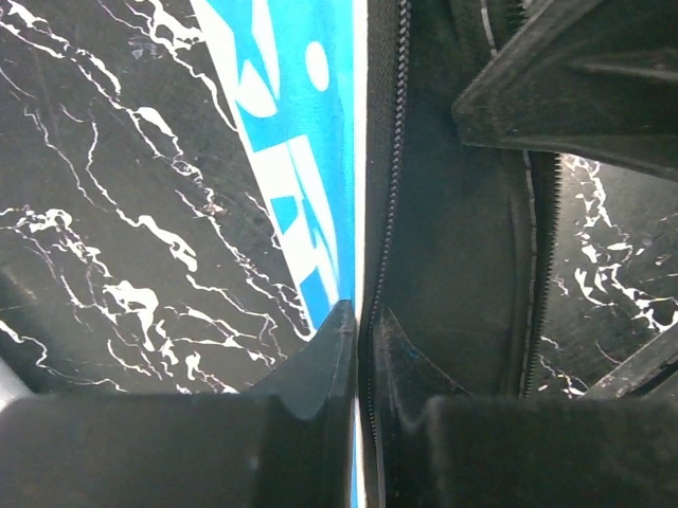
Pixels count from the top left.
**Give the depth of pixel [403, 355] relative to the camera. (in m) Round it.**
0.10m.

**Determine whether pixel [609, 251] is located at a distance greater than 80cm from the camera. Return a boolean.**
False

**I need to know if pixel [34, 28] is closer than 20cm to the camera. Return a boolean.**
False

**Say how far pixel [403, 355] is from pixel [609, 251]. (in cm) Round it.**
28cm.

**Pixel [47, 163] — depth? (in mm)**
329mm.

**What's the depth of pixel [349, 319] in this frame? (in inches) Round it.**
5in.

